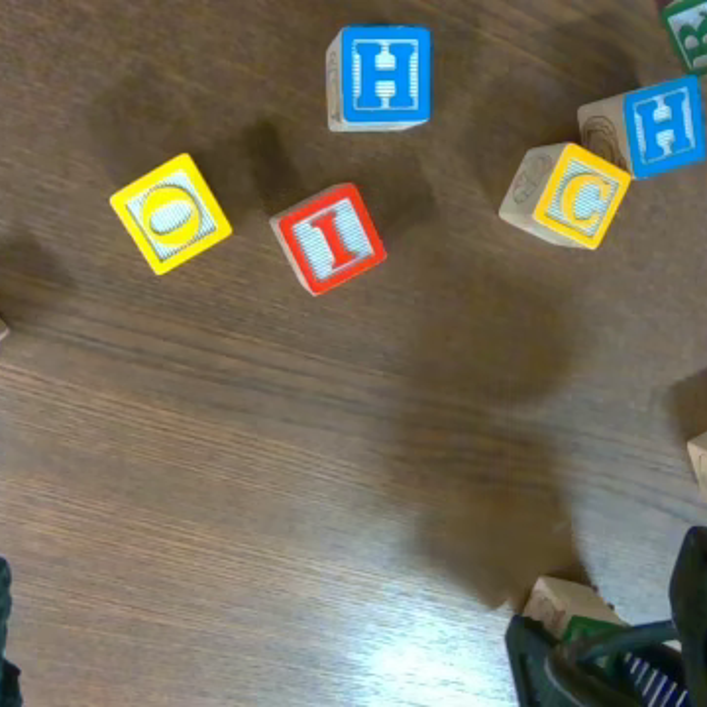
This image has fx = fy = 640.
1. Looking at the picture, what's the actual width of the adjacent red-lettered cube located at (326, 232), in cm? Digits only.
3.1
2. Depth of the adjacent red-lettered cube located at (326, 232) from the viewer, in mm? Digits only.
220
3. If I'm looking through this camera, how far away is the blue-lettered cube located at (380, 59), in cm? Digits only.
20.9
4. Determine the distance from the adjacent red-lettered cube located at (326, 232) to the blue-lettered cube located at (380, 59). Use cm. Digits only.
5.9
